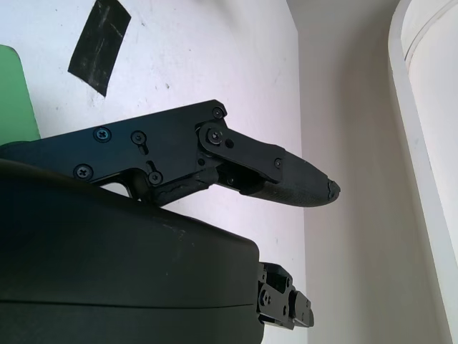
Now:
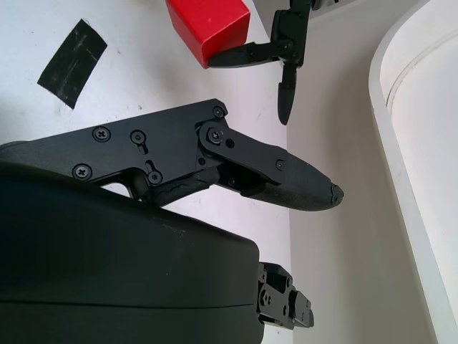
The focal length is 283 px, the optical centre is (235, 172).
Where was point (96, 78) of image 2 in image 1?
[123, 58]
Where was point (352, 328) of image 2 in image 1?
[358, 287]
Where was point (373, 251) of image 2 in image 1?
[382, 216]
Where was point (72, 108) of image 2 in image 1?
[104, 96]
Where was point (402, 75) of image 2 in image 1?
[424, 31]
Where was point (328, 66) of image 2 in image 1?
[343, 20]
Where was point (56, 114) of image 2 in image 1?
[90, 104]
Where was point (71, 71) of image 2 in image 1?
[98, 52]
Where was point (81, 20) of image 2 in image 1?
out of view
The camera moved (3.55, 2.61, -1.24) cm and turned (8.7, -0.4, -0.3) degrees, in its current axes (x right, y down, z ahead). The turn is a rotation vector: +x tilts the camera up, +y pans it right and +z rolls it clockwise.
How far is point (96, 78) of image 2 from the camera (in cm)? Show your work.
In image 1: (123, 58)
Lens distortion: small
Corrected for the turn = (123, 58) rotated by (-8.7, 0.4, 0.3) degrees = (131, 105)
Shift in x = 131 - 96 = 35 px
Pixels from centre = 131 - 235 = -104 px
Depth = (focal length * move right - pixels from centre * move ahead) / shift = (283 * 3.55 - (-104) * (-1.24)) / 35 = (1004.65 - 128.96) / 35 = 875.69 / 35 = 25.0 cm
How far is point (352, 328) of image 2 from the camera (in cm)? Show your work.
In image 1: (358, 287)
Lens distortion: small
Corrected for the turn = (358, 287) rotated by (-8.7, 0.4, 0.3) degrees = (369, 342)
Shift in x = 369 - 352 = 17 px
Pixels from centre = 369 - 235 = 134 px
Depth = (focal length * move right - pixels from centre * move ahead) / shift = (283 * 3.55 - 134 * (-1.24)) / 17 = (1004.65 - (-166.16)) / 17 = 1170.81 / 17 = 68.9 cm
